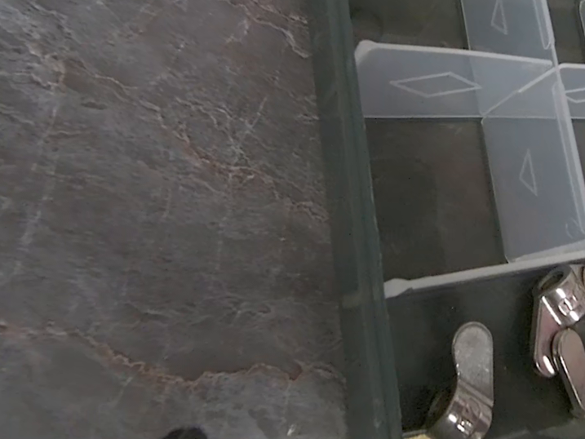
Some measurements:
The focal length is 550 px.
**Question:** Depth of the spot at pixel (414, 375) from the viewer?
**Answer:** Measured from the camera, the spot at pixel (414, 375) is 20.0 cm away.

**Question:** Depth of the spot at pixel (179, 116) from the viewer?
**Answer:** Measured from the camera, the spot at pixel (179, 116) is 20.5 cm away.

**Question:** Depth of the spot at pixel (371, 107) from the viewer?
**Answer:** Measured from the camera, the spot at pixel (371, 107) is 20.3 cm away.

**Question:** Depth of the spot at pixel (473, 427) from the viewer?
**Answer:** Measured from the camera, the spot at pixel (473, 427) is 18.3 cm away.

**Question:** Depth of the spot at pixel (96, 74) from the viewer?
**Answer:** Measured from the camera, the spot at pixel (96, 74) is 20.3 cm away.

